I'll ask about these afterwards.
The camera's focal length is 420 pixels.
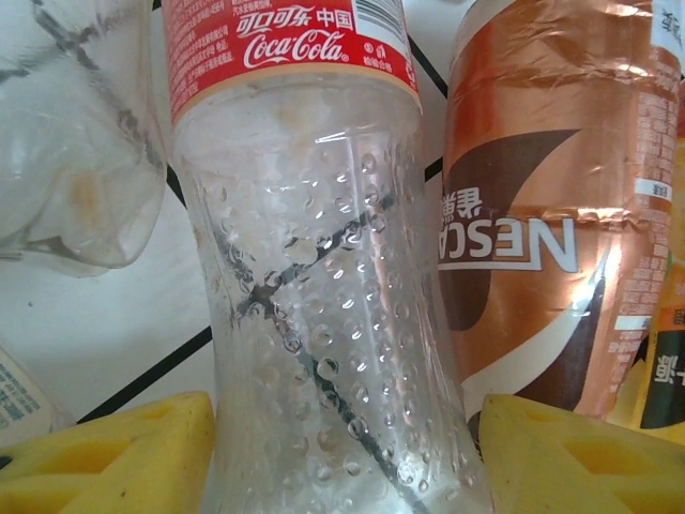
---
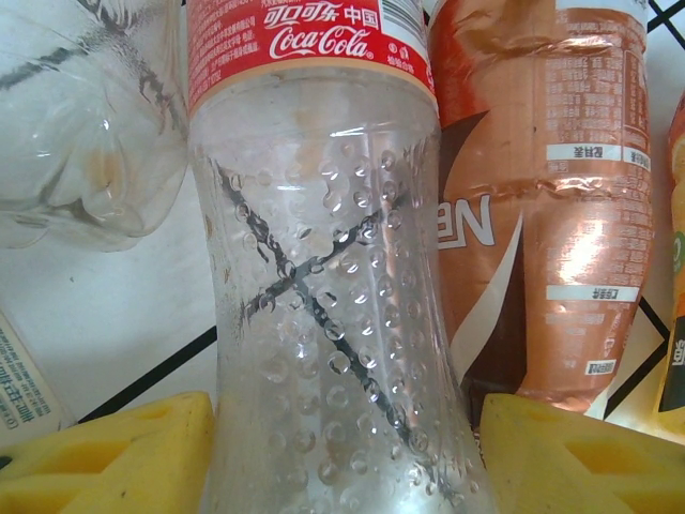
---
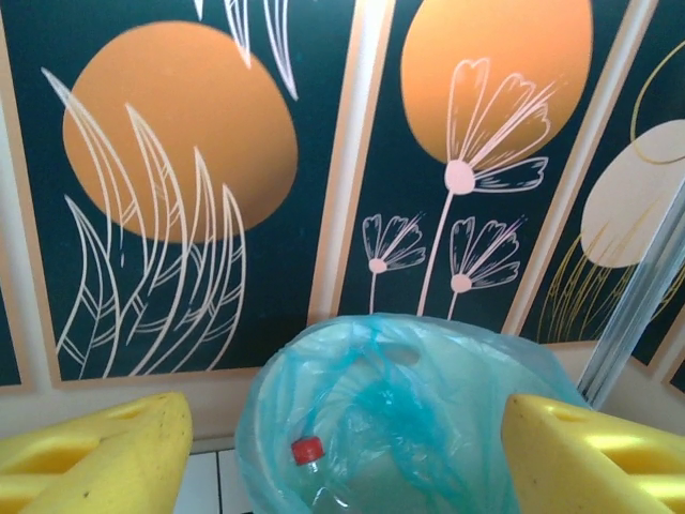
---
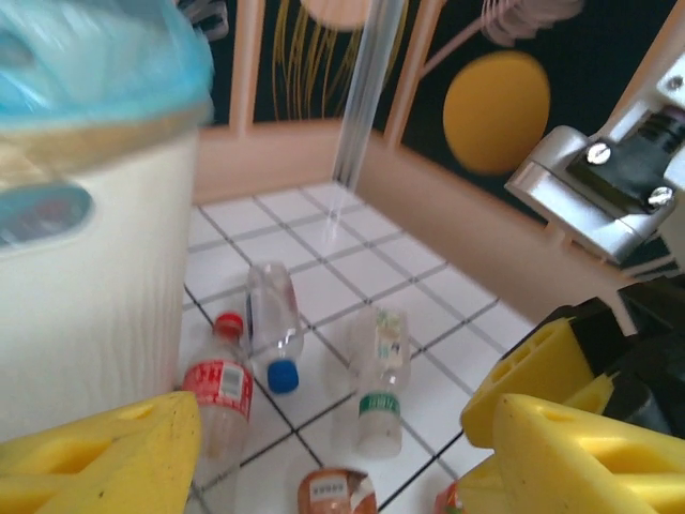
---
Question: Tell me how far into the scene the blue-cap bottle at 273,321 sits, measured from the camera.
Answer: 44.4 cm

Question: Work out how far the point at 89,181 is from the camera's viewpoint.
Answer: 18.1 cm

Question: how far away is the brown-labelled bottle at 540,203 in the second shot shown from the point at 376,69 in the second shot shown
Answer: 4.6 cm

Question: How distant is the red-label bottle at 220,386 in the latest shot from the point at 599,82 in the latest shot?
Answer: 58.7 cm

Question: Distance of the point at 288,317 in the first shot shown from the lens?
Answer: 8.6 cm

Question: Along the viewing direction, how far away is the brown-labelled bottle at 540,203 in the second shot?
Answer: 9.2 cm

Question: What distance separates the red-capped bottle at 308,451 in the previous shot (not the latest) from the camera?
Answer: 42.0 cm

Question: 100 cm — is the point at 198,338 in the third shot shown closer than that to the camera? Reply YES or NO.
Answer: YES

